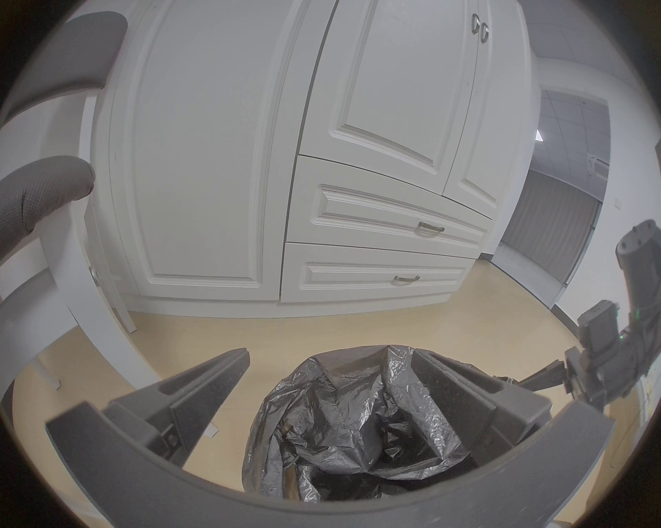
Along the optical axis, the point at (256, 331) lies beyond the point at (419, 126) by 15.0 cm.
Along the optical axis, the point at (213, 267) lies beyond the point at (376, 105) by 9.5 cm.
Along the optical axis, the point at (411, 246) lies beyond the point at (265, 243) by 11.8 cm.
The distance from the camera to the point at (328, 274) is 46.8 cm.
